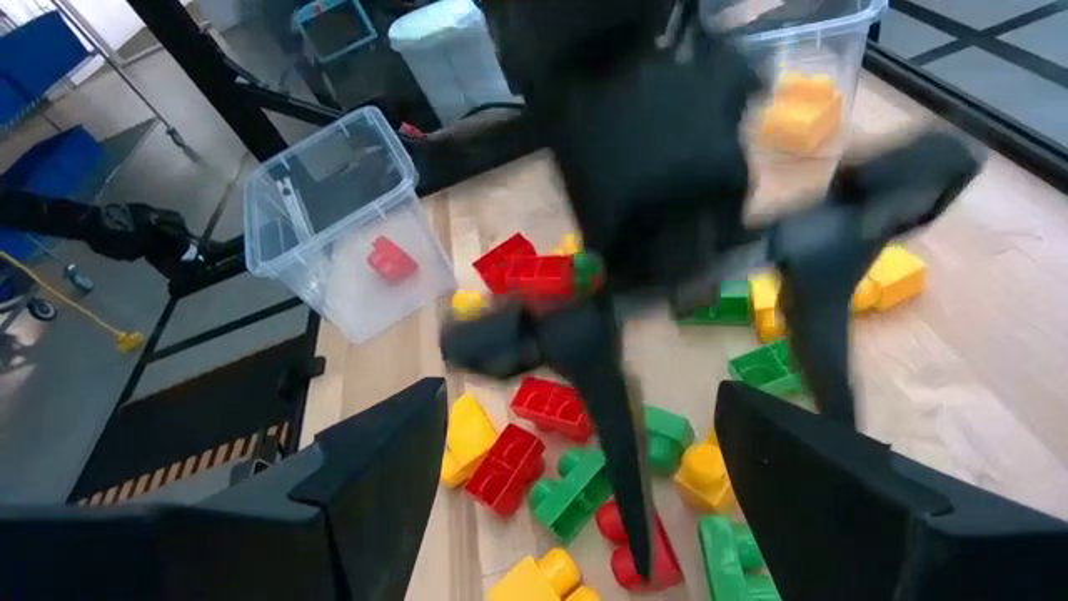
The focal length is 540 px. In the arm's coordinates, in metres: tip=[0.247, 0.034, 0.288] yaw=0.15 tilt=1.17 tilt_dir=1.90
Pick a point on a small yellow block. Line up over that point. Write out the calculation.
Small yellow block: pixel (473, 433)
Spot straight below the gripper: below the picture
Gap right in the picture: about -0.174 m
Gap up in the picture: about 0.170 m
Picture right, in the arm's axes = (cos(yaw), sin(yaw)) = (cos(0.15), sin(0.15)) = (0.989, 0.149)
Picture up, in the arm's axes = (-sin(yaw), cos(yaw)) = (-0.149, 0.989)
Move = gap right * picture right + gap up * picture up = -0.174 * (0.989, 0.149) + 0.170 * (-0.149, 0.989) = (-0.197, 0.142) m
New position = tip + move = (0.247, 0.034) + (-0.197, 0.142) = (0.050, 0.176) m
Distance to move = sqrt((-0.197)^2 + 0.142^2) = 0.243 m
Already lined up (within 0.02 m)? 0.243 >= 0.02, so no
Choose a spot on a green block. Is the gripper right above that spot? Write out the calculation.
Green block: pixel (564, 499)
Spot straight below the gripper: below the picture
Gap right in the picture: about -0.098 m
Gap up in the picture: about 0.102 m
Picture right, in the arm's axes = (cos(yaw), sin(yaw)) = (cos(0.15), sin(0.15)) = (0.989, 0.149)
Picture up, in the arm's axes = (-sin(yaw), cos(yaw)) = (-0.149, 0.989)
Move = gap right * picture right + gap up * picture up = -0.098 * (0.989, 0.149) + 0.102 * (-0.149, 0.989) = (-0.112, 0.086) m
New position = tip + move = (0.247, 0.034) + (-0.112, 0.086) = (0.135, 0.120) m
Distance to move = sqrt((-0.112)^2 + 0.086^2) = 0.141 m
Lined up (within 0.02 m)? 0.141 >= 0.02, so no
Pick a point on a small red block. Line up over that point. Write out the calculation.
Small red block: pixel (509, 469)
Spot straight below the gripper: below the picture
Gap right in the picture: about -0.139 m
Gap up in the picture: about 0.130 m
Picture right, in the arm's axes = (cos(yaw), sin(yaw)) = (cos(0.15), sin(0.15)) = (0.989, 0.149)
Picture up, in the arm's axes = (-sin(yaw), cos(yaw)) = (-0.149, 0.989)
Move = gap right * picture right + gap up * picture up = -0.139 * (0.989, 0.149) + 0.130 * (-0.149, 0.989) = (-0.157, 0.108) m
New position = tip + move = (0.247, 0.034) + (-0.157, 0.108) = (0.090, 0.142) m
Distance to move = sqrt((-0.157)^2 + 0.108^2) = 0.191 m
Already lined up (within 0.02 m)? 0.191 >= 0.02, so no
